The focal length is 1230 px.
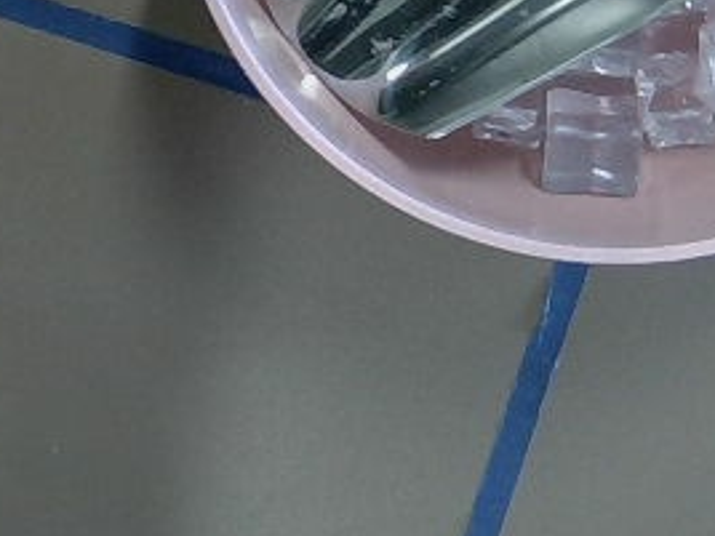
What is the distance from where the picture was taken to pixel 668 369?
39.2cm

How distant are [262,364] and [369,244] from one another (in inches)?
1.96

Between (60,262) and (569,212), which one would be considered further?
(60,262)

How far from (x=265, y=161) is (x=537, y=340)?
0.099 metres

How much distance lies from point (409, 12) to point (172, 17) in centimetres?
9.7

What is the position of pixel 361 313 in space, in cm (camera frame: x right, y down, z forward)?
(0.1, 1.4, 38.6)

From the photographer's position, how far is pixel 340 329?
0.386 metres

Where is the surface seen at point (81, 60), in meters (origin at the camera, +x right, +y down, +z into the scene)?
(-0.085, -0.064, 0.371)

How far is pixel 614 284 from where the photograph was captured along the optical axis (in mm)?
388

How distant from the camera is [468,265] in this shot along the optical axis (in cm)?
38.5

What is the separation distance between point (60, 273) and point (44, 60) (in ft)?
0.219

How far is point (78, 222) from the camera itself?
1.240ft

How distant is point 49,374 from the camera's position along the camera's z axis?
1.259 feet

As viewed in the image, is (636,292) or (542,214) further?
(636,292)

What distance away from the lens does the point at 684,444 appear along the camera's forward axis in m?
0.395

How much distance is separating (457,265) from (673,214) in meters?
0.087

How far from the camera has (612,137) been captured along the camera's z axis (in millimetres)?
334

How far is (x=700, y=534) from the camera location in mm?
399

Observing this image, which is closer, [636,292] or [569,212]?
[569,212]

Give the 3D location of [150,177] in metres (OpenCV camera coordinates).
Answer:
(-0.064, -0.028, 0.377)

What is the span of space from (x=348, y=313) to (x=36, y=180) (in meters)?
0.105
